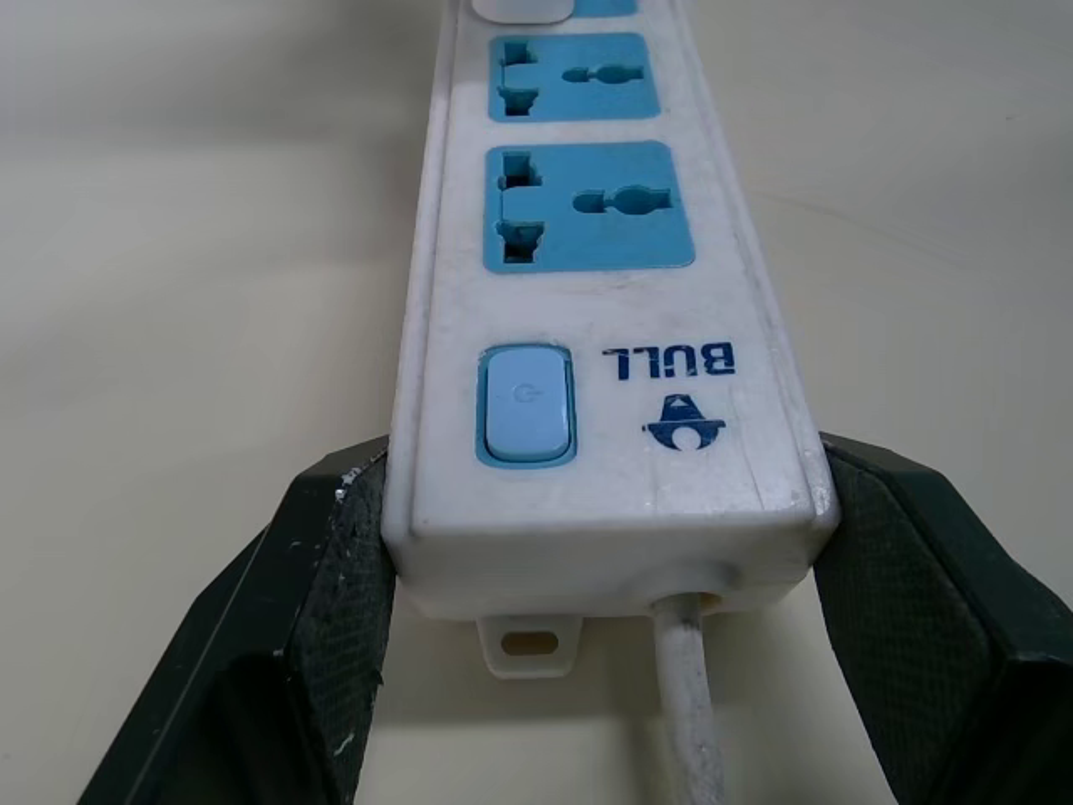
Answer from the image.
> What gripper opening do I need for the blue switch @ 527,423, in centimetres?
1.2 centimetres
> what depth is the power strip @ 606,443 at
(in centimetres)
8.3 centimetres
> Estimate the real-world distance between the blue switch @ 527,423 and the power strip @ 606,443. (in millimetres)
10 millimetres
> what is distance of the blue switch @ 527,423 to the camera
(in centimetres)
8.5 centimetres
